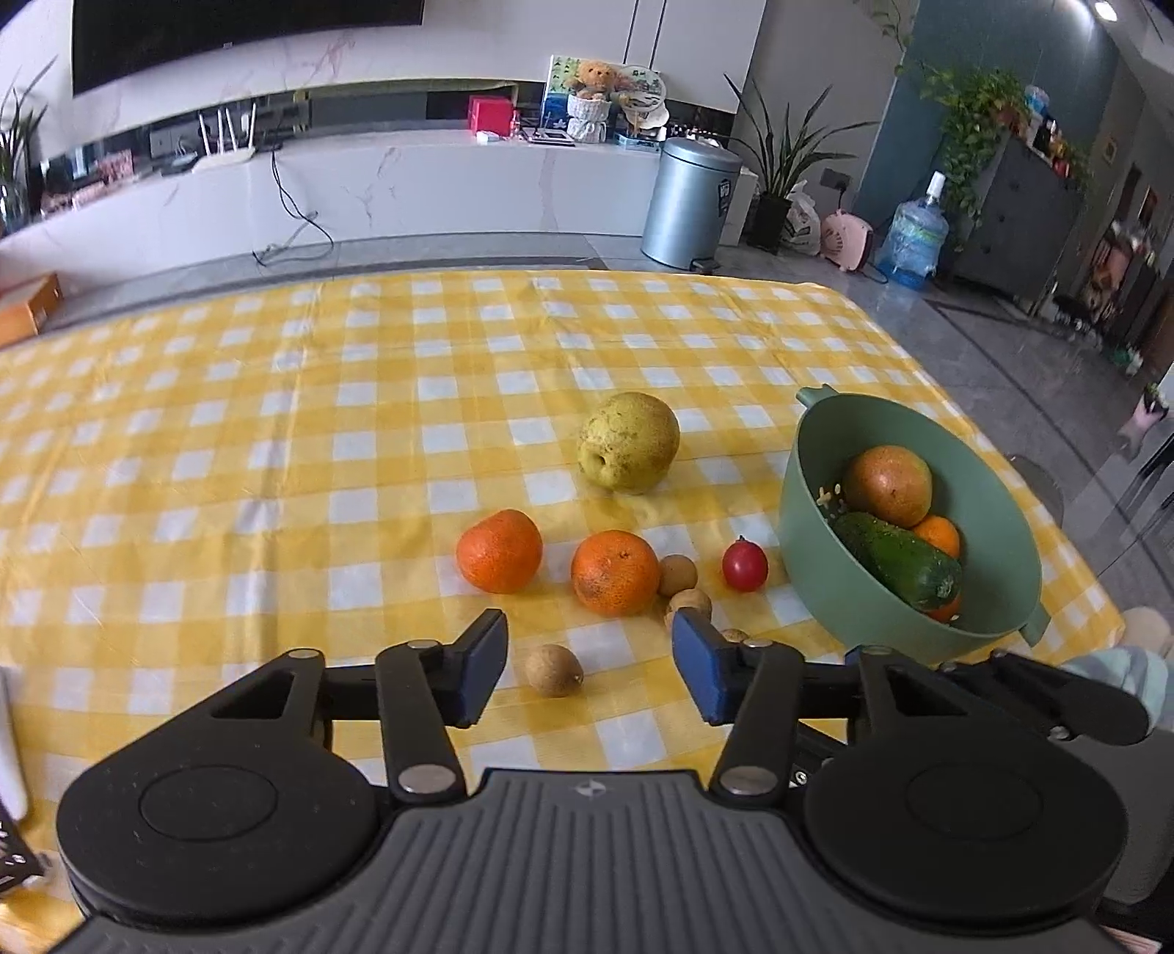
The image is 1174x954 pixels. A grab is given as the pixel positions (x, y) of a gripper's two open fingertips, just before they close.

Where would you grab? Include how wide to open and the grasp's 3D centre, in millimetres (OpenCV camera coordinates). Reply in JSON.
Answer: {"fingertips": [[504, 666], [599, 692]], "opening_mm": 48, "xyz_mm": [-18, 92, 254]}

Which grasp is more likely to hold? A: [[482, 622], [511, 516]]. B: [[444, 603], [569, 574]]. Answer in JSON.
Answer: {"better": "A", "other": "slips"}

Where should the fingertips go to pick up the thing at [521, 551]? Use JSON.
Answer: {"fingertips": [[434, 574], [553, 542]]}

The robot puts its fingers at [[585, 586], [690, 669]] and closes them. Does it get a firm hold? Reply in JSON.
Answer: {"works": false, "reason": "finger_hits_object"}

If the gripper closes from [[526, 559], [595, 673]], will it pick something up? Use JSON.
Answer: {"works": false, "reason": "misses"}

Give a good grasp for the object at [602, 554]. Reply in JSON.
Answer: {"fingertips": [[552, 565], [669, 607]]}

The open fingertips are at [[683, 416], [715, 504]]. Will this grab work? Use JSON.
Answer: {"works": false, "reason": "misses"}

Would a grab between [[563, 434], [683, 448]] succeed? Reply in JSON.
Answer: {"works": true}

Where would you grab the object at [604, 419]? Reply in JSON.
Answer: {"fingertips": [[572, 434], [681, 465]]}

